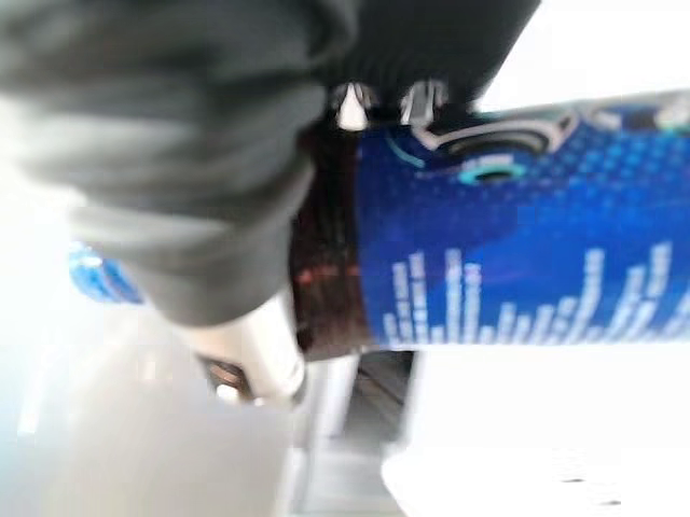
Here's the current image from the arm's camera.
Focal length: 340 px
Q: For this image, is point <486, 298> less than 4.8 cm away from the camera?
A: no
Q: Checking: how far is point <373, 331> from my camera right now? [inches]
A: about 3.5 in
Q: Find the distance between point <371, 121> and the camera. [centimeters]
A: about 9.6 cm
